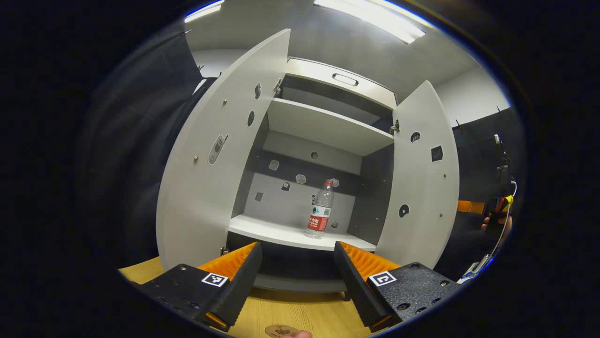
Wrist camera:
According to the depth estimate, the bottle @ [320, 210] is 45.3cm from the camera.
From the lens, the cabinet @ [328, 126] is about 54.2cm away.
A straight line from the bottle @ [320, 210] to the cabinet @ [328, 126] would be 34.6cm long.
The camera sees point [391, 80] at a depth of 90.2cm.
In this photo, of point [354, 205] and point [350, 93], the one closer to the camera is point [350, 93].
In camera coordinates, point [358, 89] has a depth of 50.0cm.
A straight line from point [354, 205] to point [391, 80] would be 125.1cm long.
